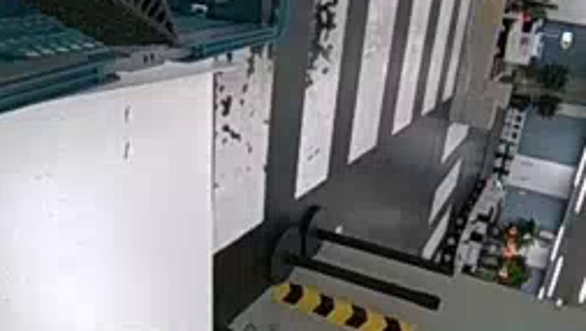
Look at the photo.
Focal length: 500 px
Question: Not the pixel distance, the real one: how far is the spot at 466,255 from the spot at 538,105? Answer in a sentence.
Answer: The straight-line distance between the spot at 466,255 and the spot at 538,105 is 5.88 meters.

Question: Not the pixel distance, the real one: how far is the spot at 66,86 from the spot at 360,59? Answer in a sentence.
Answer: The straight-line distance between the spot at 66,86 and the spot at 360,59 is 2.93 meters.

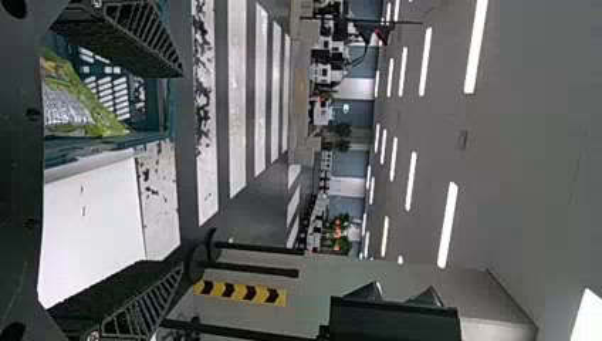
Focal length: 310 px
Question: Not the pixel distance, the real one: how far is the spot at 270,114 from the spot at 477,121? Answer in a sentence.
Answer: The straight-line distance between the spot at 270,114 and the spot at 477,121 is 2.86 meters.

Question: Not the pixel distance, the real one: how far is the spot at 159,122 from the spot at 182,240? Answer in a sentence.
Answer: The straight-line distance between the spot at 159,122 and the spot at 182,240 is 2.12 meters.

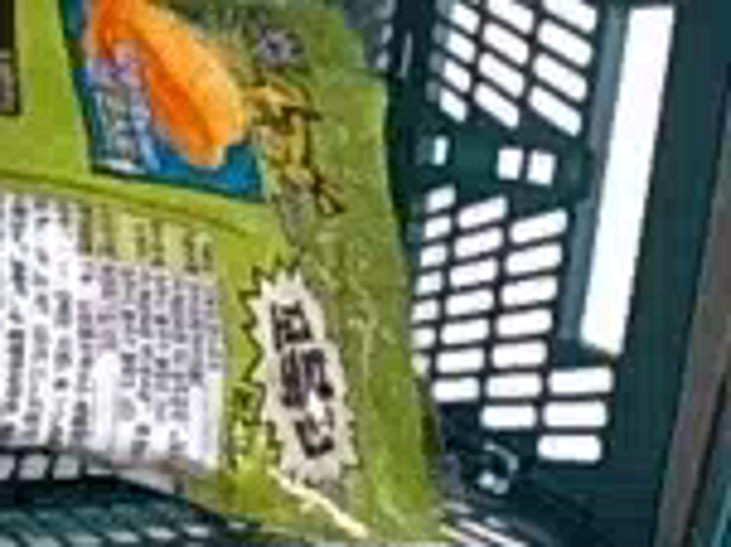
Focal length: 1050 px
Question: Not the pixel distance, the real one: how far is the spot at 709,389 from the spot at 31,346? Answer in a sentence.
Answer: The straight-line distance between the spot at 709,389 and the spot at 31,346 is 0.15 meters.

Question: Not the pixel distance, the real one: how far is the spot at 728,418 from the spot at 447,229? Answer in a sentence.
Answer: The straight-line distance between the spot at 728,418 and the spot at 447,229 is 0.12 meters.

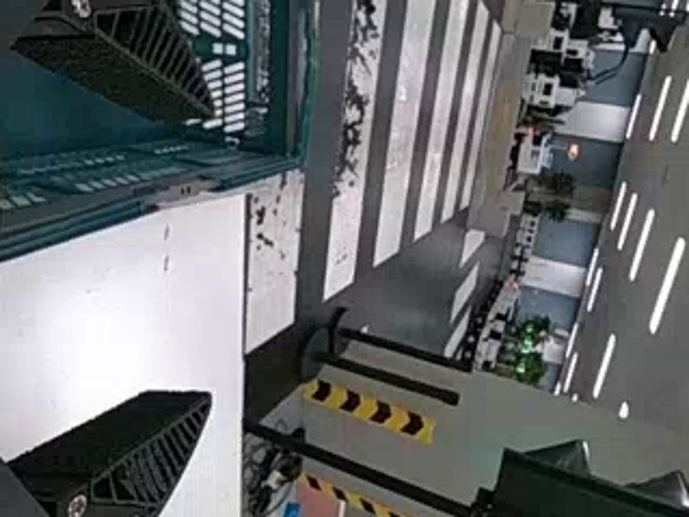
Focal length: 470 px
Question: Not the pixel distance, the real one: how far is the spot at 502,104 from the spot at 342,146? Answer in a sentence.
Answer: The straight-line distance between the spot at 502,104 and the spot at 342,146 is 4.68 meters.

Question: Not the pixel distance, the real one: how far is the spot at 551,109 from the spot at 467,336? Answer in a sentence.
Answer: The straight-line distance between the spot at 551,109 and the spot at 467,336 is 4.83 meters.

